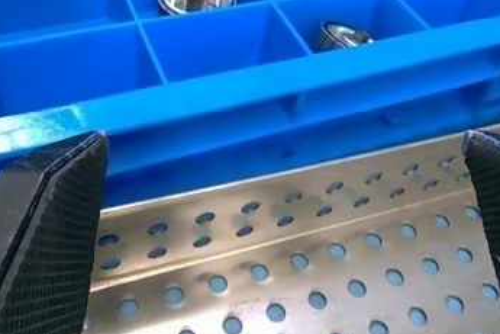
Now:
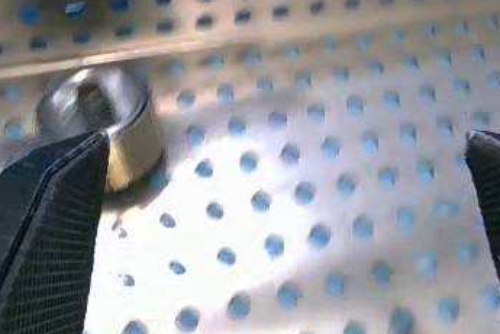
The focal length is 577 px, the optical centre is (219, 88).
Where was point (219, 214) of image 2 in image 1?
out of view
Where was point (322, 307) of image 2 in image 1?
out of view
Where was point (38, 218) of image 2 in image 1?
on the gripper
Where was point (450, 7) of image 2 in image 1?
[400, 211]
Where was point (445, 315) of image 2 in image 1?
out of view
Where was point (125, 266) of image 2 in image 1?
out of view
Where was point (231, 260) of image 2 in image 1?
out of view
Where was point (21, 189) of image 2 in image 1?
on the gripper
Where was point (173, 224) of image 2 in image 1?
out of view
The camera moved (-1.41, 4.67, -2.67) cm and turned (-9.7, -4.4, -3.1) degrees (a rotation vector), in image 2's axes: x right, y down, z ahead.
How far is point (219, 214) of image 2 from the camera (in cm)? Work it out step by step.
Match in image 1: out of view, so can't triangulate
Depth by eye ≈ 17.8 cm
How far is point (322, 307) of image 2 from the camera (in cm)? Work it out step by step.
Match in image 1: out of view, so can't triangulate
Depth by eye ≈ 16.5 cm
